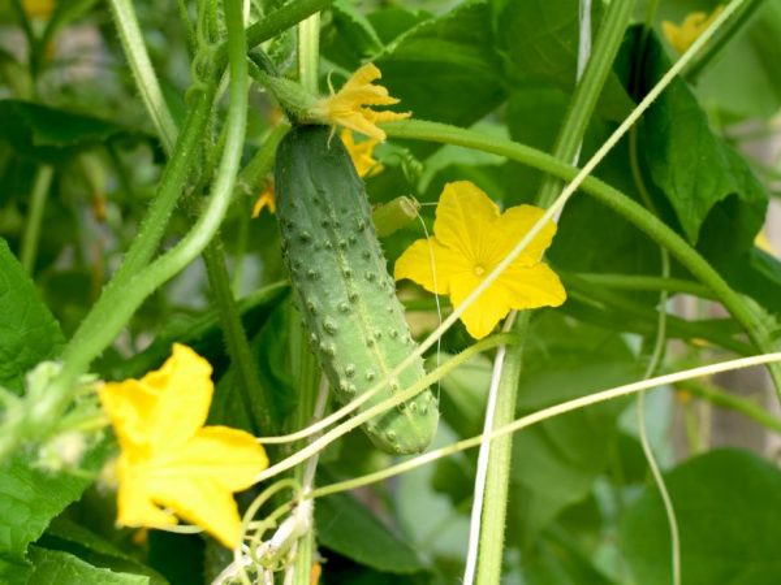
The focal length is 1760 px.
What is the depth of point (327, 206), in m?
0.530
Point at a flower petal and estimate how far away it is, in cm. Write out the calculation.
Pixel: (216, 459)
Endpoints: (154, 462), (267, 458)
Size in the image = √((267 − 154)² + (462 − 458)²) = 113 px
Real size ≈ 2.8 cm
Distance from the camera = focal length × real size ÷ size in the image = 1760 × 2.8 ÷ 113 = 43.6 cm
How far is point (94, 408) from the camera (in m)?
0.419
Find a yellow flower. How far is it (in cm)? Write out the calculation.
Pixel: (178, 451)
Endpoints: (147, 373), (225, 545)
Size in the image = √((225 − 147)² + (545 − 373)²) = 189 px
Real size ≈ 4.6 cm
Distance from the camera = focal length × real size ÷ size in the image = 1760 × 4.6 ÷ 189 = 42.8 cm
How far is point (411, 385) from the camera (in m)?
0.520
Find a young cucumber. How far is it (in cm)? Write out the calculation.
Pixel: (348, 285)
Endpoints: (293, 129), (405, 451)
Size in the image = √((405 − 293)² + (451 − 129)²) = 341 px
Real size ≈ 10.2 cm
Distance from the camera = focal length × real size ÷ size in the image = 1760 × 10.2 ÷ 341 = 52.6 cm
